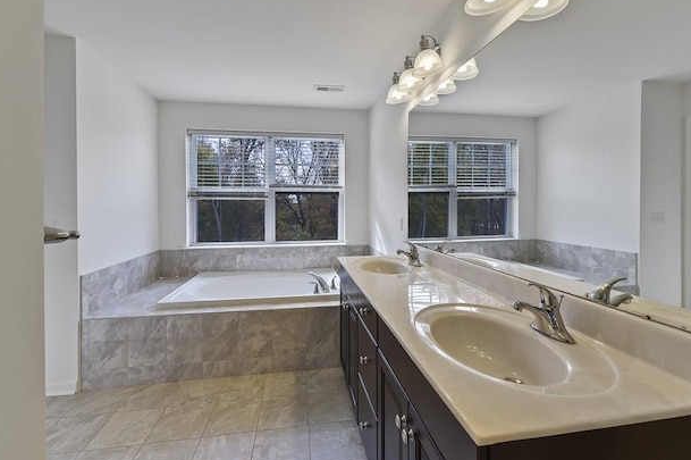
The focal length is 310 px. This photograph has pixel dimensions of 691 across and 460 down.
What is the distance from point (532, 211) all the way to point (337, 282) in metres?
1.95

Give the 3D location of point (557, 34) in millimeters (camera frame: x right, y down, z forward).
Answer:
(789, -726, 1149)

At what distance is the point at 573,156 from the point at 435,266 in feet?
3.42

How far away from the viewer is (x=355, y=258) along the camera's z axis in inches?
94.6

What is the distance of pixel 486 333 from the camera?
1105 millimetres

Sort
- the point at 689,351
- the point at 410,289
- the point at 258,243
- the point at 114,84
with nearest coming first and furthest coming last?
the point at 689,351
the point at 410,289
the point at 114,84
the point at 258,243

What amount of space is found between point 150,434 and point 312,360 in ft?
3.50

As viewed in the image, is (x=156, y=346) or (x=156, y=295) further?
(x=156, y=295)

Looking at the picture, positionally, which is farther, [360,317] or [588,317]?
[360,317]

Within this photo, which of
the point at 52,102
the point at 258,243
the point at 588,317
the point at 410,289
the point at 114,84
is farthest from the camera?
the point at 258,243

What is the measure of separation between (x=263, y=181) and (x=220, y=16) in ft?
6.02

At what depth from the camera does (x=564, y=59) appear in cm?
115

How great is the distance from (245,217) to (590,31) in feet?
10.5

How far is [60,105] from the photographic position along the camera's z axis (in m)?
2.10

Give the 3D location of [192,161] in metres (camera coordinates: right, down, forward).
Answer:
(-1.66, -0.74, 3.40)

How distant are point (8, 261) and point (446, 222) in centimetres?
179

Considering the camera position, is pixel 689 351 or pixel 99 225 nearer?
pixel 689 351

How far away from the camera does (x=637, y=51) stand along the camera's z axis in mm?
917

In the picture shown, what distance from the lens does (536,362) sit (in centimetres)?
93

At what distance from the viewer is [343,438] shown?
170 cm

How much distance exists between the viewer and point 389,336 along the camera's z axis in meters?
1.11

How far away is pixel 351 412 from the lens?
1.93m

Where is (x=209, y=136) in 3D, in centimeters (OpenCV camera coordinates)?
(-148, -101, 341)
